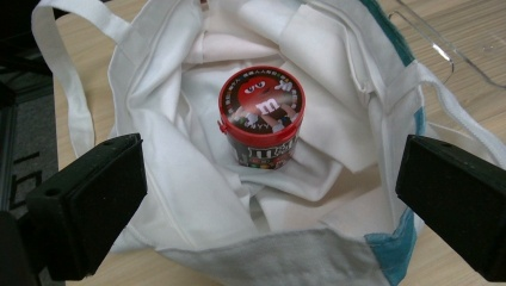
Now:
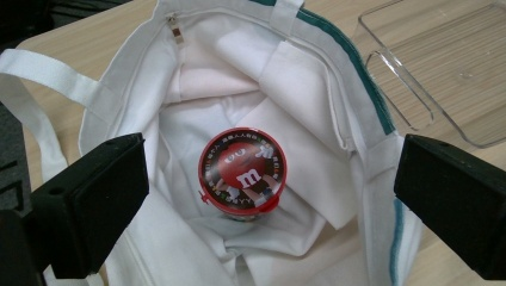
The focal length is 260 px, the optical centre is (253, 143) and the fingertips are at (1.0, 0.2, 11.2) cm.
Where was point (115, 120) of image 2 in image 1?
[141, 65]
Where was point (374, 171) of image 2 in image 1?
[393, 101]
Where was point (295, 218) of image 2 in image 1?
[310, 171]
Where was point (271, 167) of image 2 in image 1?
[290, 99]
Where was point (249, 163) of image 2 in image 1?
[268, 94]
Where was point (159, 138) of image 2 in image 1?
[180, 92]
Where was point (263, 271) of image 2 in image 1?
[277, 212]
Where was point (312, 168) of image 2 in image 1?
[328, 123]
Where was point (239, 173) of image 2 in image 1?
[258, 102]
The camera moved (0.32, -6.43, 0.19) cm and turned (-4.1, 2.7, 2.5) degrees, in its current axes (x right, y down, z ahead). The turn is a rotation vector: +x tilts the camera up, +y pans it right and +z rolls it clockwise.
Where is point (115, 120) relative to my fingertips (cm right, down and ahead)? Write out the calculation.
Same point in image 1: (141, 65)
Lens distortion: small
Corrected for the turn = (141, 65) rotated by (4.1, -2.7, -2.5) degrees = (119, 48)
Shift in y = 48 - 120 = -72 px
Pixels from centre = 48 - 143 = -95 px
Depth = (focal length * move down - pixels from centre * move ahead) / shift = (260 * (-6.43) - (-95) * 0.19) / (-72) = (-1671.8 - (-18.05)) / (-72) = -1653.75 / (-72) = 23.0 cm
Right of the camera = (x - centre x) * depth / focal length = (115 - 253) * 23.0 / 260 = -12.2 cm
Down from the camera = (y - centre y) * depth / focal length = (120 - 143) * 23.0 / 260 = -2.0 cm
From the fingertips = (right, down, depth) - fingertips = (-12.2, -2.0, 23.0) - (1.0, 0.2, 11.2) = (-13.2, -2.2, 11.8) cm
Would closing now pinch that exact spot? no
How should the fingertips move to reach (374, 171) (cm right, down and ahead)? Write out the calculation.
Same point in image 1: (393, 101)
Lens distortion: small
Corrected for the turn = (393, 101) rotated by (4.1, -2.7, -2.5) degrees = (377, 77)
Shift in y = 77 - 171 = -94 px
Pixels from centre = 77 - 143 = -66 px
Depth = (focal length * move down - pixels from centre * move ahead) / shift = (260 * (-6.43) - (-66) * 0.19) / (-94) = (-1671.8 - (-12.54)) / (-94) = -1659.26 / (-94) = 17.7 cm
Right of the camera = (x - centre x) * depth / focal length = (374 - 253) * 17.7 / 260 = 8.2 cm
Down from the camera = (y - centre y) * depth / focal length = (171 - 143) * 17.7 / 260 = 1.9 cm
From the fingertips = (right, down, depth) - fingertips = (8.2, 1.9, 17.7) - (1.0, 0.2, 11.2) = (7.2, 1.7, 6.5) cm
Would closing now pinch that exact spot? no
